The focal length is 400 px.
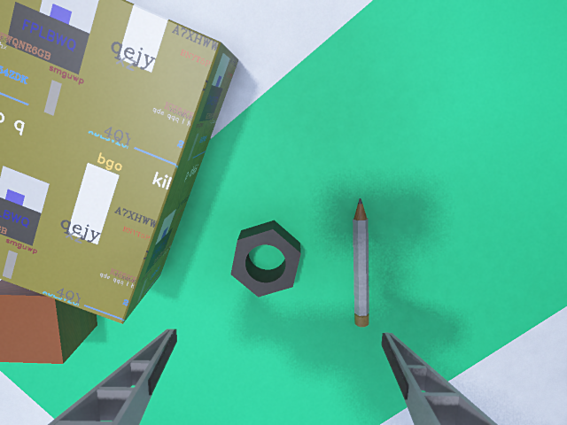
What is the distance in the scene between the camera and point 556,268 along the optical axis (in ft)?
0.85

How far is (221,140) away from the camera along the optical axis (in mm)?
240

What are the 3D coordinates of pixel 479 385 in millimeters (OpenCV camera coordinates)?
(138, 122, 281)

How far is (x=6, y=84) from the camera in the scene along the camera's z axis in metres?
0.17

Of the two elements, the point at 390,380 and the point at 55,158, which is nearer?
the point at 55,158

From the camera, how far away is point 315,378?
0.922 feet

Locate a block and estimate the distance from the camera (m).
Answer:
(40, 327), 0.225 m

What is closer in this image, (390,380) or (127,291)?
(127,291)

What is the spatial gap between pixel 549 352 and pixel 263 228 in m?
0.22

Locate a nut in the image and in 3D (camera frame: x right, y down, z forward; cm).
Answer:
(257, 274), at (-1.6, 3.9, 24.9)

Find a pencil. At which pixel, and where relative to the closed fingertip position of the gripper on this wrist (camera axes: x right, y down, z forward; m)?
[361, 266], offset (0.050, -0.014, 0.097)

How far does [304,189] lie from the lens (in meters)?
0.25

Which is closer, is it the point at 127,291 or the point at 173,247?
the point at 127,291

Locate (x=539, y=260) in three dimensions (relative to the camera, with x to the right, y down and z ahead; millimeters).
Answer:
(165, 31, 257)

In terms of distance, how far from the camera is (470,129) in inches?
9.32

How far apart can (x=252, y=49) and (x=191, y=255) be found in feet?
0.43

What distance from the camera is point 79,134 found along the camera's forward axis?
178 millimetres

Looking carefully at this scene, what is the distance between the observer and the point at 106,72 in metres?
0.17

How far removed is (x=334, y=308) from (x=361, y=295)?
23 millimetres
